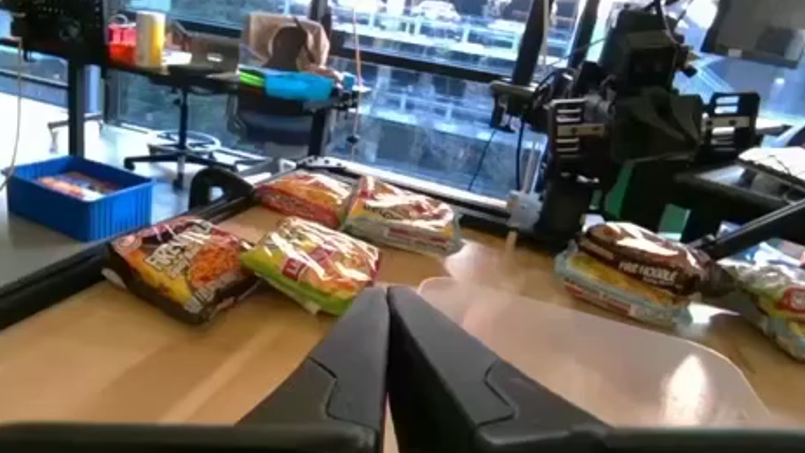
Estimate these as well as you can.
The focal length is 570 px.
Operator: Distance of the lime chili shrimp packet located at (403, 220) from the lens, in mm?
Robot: It's 653 millimeters away.
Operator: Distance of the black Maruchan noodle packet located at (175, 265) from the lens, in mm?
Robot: It's 455 millimeters away.
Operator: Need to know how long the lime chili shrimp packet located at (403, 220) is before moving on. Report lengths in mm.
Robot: around 133 millimeters
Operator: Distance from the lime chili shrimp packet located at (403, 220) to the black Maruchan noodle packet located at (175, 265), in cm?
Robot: Estimated: 29.0 centimeters.
